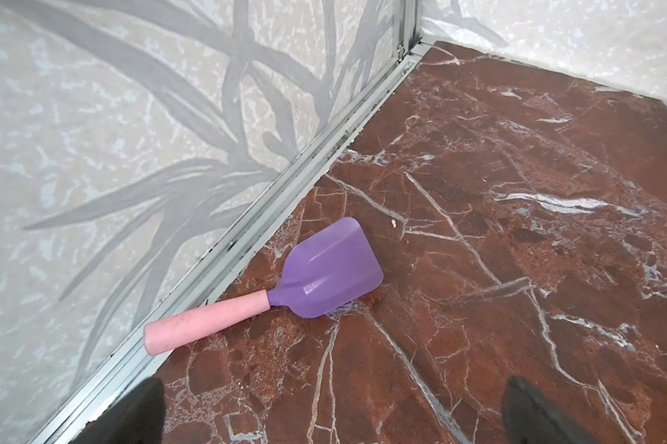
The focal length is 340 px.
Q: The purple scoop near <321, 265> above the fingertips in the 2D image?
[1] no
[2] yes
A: 2
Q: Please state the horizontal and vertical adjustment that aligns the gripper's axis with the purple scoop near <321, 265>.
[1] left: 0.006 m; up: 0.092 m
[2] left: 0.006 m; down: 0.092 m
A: 2
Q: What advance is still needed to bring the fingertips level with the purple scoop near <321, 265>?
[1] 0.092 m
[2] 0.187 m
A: 2
